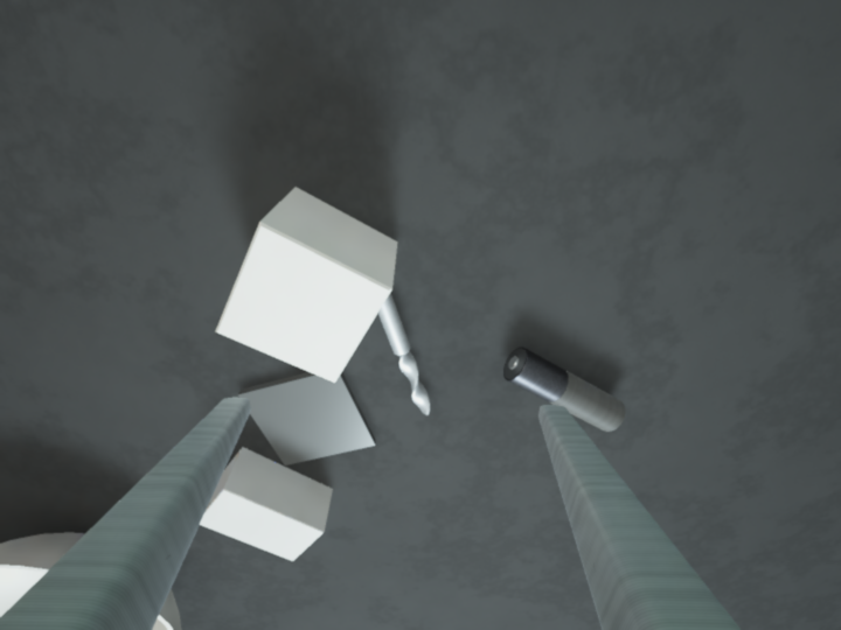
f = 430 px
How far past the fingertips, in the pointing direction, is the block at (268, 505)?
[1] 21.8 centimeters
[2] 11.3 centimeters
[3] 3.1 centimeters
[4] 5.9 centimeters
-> 4
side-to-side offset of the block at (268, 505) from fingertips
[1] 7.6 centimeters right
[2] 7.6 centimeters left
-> 2
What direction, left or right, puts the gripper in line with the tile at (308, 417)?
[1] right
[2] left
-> 2
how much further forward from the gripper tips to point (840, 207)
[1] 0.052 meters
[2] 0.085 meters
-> 2
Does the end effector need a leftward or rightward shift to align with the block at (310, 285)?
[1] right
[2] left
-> 2
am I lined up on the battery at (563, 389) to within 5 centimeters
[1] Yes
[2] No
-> 2
